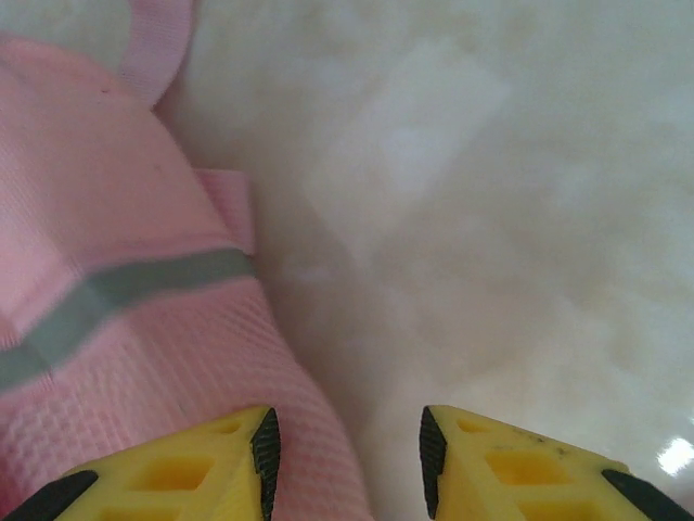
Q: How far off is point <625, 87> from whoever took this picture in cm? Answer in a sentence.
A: Point <625, 87> sits 10.7 cm from the camera.
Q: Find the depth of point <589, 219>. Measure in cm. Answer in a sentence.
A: The camera is separated from point <589, 219> by 11.2 cm.
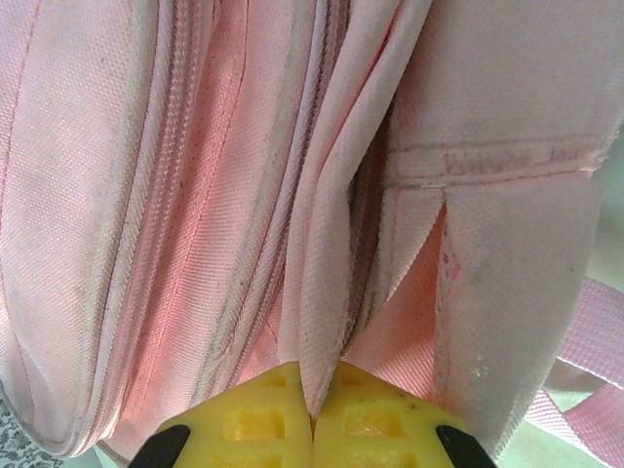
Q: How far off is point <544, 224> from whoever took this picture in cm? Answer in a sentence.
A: Point <544, 224> sits 7.1 cm from the camera.
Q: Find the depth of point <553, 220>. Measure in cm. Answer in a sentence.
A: The camera is separated from point <553, 220> by 7.2 cm.
